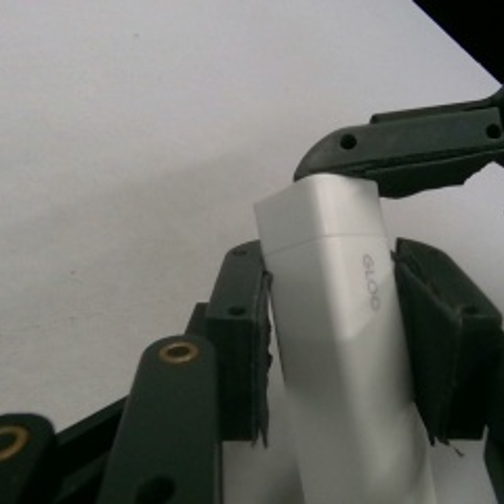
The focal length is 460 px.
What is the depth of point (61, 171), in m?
0.163
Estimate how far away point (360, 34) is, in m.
0.345
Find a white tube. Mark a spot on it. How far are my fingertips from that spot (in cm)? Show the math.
Where the fingertips would meet: at (322, 282), depth ≈ 11.4 cm
White tube: at (362, 446), depth ≈ 8.0 cm
Ahead = object depth - fingertip depth = 8.0 - 11.4 = -3.4 cm
Right of the fingertips ≈ 0.4 cm
Down from the fingertips ≈ 2.7 cm
Distance = √(ahead² + right² + down²) = √((-3.4)² + 0.4² + 2.7²) = 4.4 cm
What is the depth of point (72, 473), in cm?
6.2
